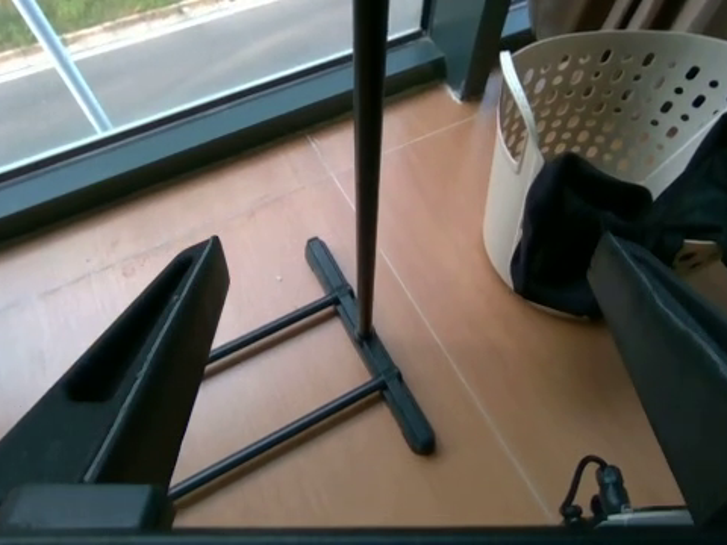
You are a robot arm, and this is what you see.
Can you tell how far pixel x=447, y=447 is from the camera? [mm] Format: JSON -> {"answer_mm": 742}
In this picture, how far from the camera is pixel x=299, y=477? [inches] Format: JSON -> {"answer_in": 28.3}
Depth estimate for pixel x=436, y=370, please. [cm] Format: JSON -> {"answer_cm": 80.0}
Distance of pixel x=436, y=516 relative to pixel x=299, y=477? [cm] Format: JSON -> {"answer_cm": 20.5}
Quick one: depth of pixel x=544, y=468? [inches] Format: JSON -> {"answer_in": 28.5}
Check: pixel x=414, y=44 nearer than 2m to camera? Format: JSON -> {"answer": true}
